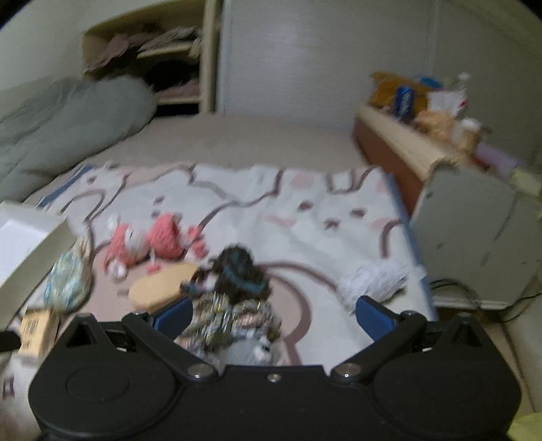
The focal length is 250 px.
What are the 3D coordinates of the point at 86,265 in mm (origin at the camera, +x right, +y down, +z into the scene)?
(-249, 39, 261)

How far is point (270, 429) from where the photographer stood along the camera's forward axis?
0.038 metres

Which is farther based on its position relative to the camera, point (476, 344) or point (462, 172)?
point (462, 172)

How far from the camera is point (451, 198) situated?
0.995 feet

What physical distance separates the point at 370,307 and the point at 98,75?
166.7 centimetres

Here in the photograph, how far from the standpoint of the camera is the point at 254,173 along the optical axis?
1.652ft

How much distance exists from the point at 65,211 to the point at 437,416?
1.923ft

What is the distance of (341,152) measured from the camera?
0.725 meters

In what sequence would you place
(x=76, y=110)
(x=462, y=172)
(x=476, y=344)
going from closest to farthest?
(x=476, y=344) → (x=462, y=172) → (x=76, y=110)

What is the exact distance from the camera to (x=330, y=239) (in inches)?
13.67

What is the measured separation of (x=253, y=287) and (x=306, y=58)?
1025 mm

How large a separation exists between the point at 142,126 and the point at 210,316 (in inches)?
40.10

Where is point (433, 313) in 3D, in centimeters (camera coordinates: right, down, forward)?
(18.1, 8.9, 24.0)

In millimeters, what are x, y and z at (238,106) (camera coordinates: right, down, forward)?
(-174, -586, 1032)

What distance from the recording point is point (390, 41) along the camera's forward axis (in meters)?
0.744

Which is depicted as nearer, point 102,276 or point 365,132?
point 102,276

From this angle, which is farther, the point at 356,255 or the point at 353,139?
the point at 353,139

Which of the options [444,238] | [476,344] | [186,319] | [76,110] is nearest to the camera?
[476,344]

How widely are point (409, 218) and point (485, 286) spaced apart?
0.256 m

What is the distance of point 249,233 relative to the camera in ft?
1.168

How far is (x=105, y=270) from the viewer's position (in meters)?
0.287

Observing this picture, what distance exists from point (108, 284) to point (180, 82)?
1214 mm

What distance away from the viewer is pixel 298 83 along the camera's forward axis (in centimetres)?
93.8
